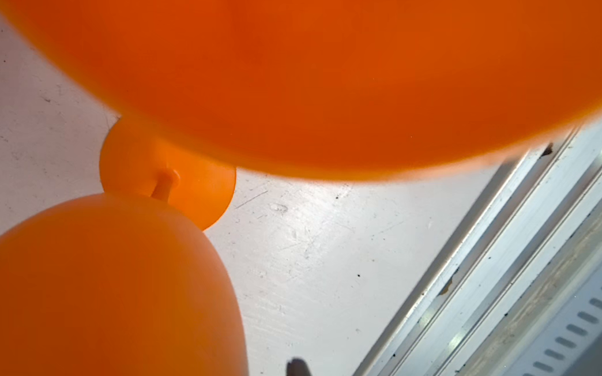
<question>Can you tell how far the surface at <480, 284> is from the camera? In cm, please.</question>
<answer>26.6</answer>
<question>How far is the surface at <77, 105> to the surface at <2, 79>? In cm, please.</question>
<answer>3.8</answer>
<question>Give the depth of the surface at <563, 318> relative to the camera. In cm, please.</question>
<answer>28.2</answer>
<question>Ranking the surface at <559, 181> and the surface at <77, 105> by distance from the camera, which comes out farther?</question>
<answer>surface at <559, 181></answer>
